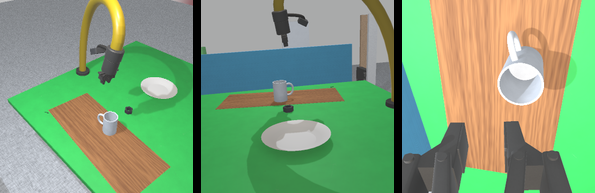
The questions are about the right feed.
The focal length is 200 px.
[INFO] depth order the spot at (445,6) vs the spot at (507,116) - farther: the spot at (507,116)
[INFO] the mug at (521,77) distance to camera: 37 cm
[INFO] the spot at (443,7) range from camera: 34 cm
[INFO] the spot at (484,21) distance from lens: 34 cm
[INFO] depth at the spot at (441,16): 35 cm
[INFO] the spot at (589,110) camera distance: 38 cm
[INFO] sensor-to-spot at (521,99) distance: 30 cm
